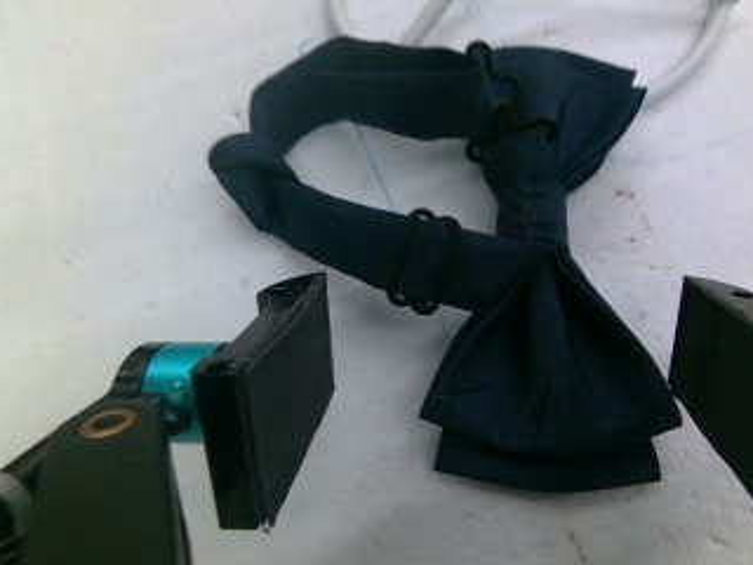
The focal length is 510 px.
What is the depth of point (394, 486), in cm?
11.4
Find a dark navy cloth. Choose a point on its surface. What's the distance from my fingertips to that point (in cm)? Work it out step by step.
Where the fingertips would meet: at (498, 311), depth ≈ 11.2 cm
Dark navy cloth: at (549, 406), depth ≈ 10.8 cm
Forward = object depth - fingertip depth = 10.8 - 11.2 = -0.4 cm
Right of the fingertips ≈ 1.1 cm
Down from the fingertips ≈ 2.0 cm
Straight-line distance = √(forward² + right² + down²) = √((-0.4)² + 1.1² + 2.0²) = 2.3 cm
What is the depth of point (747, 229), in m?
0.14
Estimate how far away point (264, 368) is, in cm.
6.9
